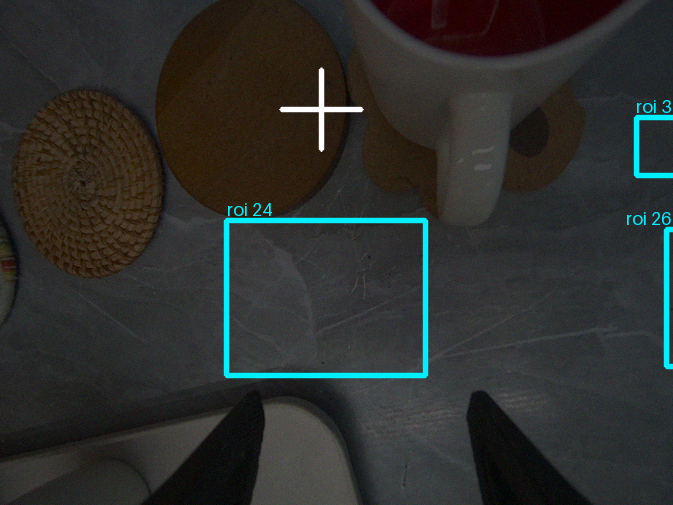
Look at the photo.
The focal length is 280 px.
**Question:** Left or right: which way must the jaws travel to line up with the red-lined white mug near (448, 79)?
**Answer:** right

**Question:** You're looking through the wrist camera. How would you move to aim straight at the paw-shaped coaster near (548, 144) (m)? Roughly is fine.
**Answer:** right by 0.09, then up by 0.07

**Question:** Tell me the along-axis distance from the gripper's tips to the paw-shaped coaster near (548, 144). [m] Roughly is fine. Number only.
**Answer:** 0.08

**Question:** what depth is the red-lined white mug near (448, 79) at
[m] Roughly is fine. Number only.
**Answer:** 0.07

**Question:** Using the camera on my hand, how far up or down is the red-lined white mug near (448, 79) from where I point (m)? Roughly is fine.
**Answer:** up by 0.09

